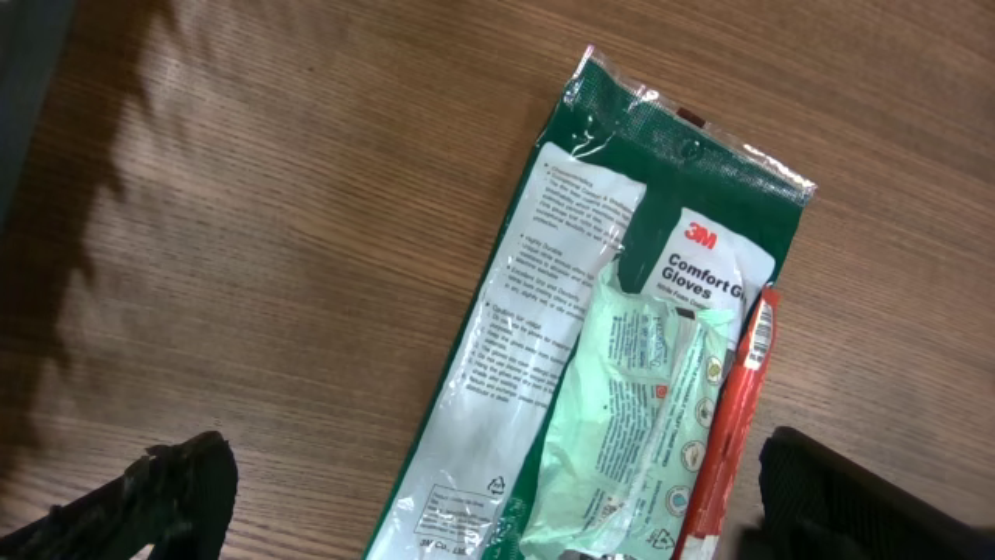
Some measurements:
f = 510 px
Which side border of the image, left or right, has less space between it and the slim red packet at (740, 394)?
right

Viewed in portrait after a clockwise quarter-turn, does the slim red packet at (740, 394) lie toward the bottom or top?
bottom

